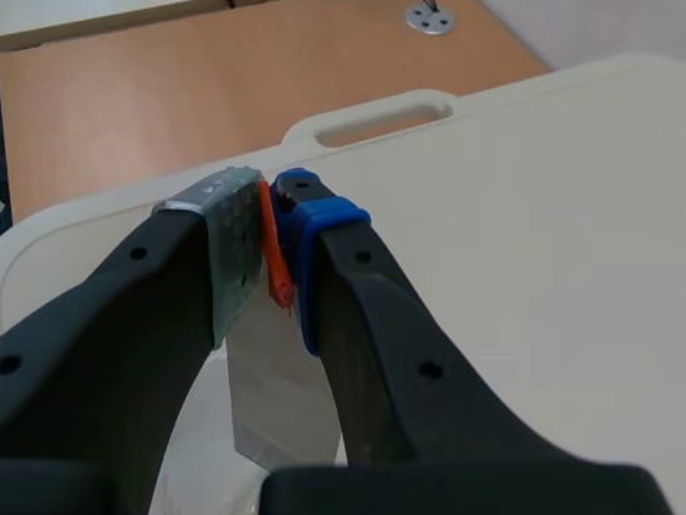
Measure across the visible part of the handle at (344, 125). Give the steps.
Real size ≈ 13.2 cm
Opposite edges: (284, 141), (458, 97)
Apparent size = √((458 - 284)² + (141 - 97)²) = 179 px
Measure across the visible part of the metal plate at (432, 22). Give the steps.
Real size ≈ 7.6 cm
Opposite edges: (405, 14), (454, 25)
Apparent size = √((454 - 405)² + (25 - 14)²) = 50 px
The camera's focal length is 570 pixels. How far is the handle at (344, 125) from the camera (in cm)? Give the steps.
Depth = focal length × real size / apparent size = 570 × 13.2 / 179 = 42.0 cm
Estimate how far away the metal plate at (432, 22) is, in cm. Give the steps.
Depth = focal length × real size / apparent size = 570 × 7.6 / 50 = 86.6 cm
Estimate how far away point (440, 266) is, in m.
0.330
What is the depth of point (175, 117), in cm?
70.9
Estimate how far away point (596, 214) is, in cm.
36.0
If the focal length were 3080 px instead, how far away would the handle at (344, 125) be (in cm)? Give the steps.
Depth = focal length × real size / apparent size = 3080 × 13.2 / 179 = 227.1 cm
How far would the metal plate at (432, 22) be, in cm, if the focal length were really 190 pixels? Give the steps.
Depth = focal length × real size / apparent size = 190 × 7.6 / 50 = 28.9 cm
